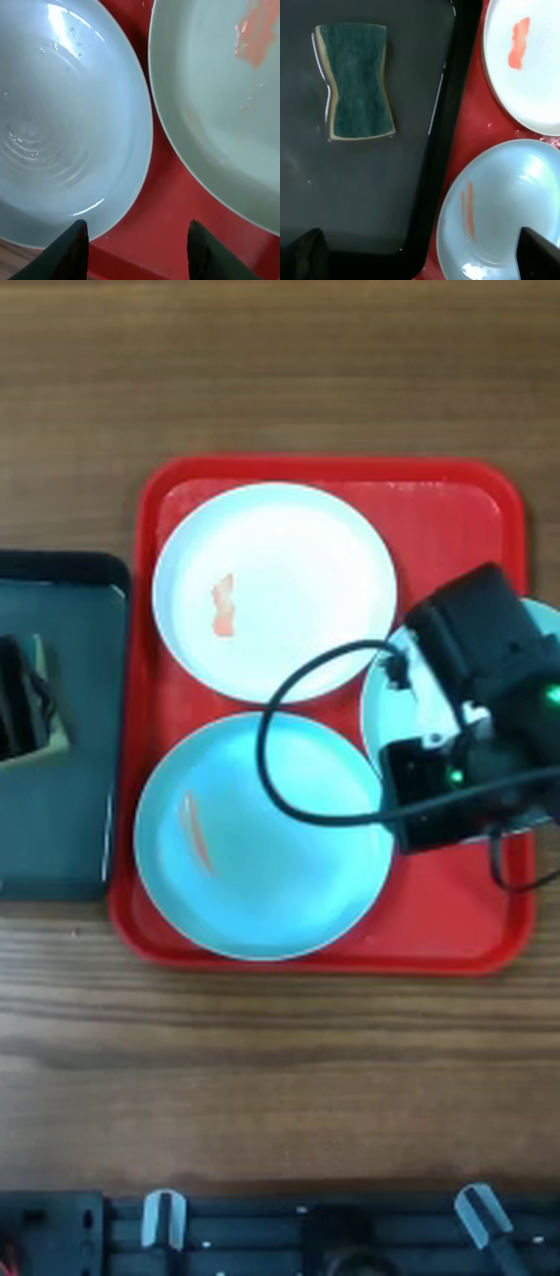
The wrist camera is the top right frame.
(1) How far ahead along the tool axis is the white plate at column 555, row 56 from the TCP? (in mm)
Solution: about 237 mm
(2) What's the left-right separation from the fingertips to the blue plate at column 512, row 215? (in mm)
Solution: 101 mm right
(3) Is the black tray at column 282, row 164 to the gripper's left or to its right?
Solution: left
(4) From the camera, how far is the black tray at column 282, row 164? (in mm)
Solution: about 223 mm
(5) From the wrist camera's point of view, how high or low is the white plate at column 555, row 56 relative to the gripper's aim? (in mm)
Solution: 34 mm up
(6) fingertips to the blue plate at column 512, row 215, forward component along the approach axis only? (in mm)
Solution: about 165 mm
